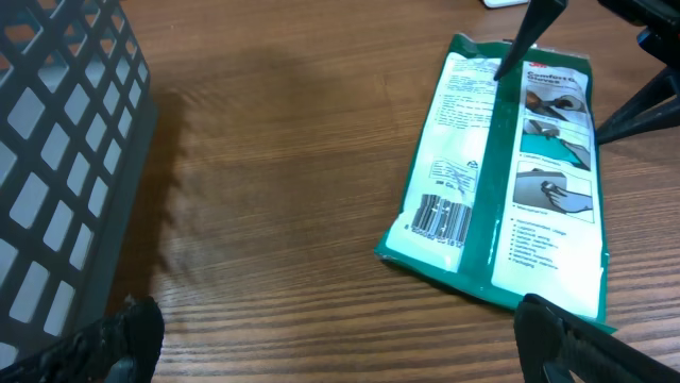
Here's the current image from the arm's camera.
the large green packet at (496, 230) left/right from fingers (centimetres; use signs: + is right): 10.3
the large green packet forward offset from fingertips along the gripper's axis (centimetres): 12.3
